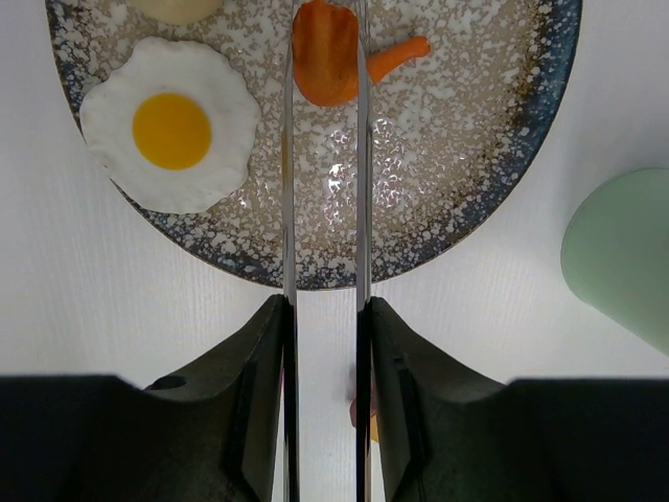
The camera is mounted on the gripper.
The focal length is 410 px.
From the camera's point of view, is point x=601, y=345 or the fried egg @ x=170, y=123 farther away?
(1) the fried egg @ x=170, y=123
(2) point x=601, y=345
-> (2) point x=601, y=345
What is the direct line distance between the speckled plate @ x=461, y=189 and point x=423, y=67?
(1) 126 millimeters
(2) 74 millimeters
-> (2) 74 millimeters
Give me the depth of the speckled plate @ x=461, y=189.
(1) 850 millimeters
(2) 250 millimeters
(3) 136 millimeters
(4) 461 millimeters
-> (2) 250 millimeters
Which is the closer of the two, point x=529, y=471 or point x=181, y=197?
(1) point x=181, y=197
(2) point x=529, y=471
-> (2) point x=529, y=471
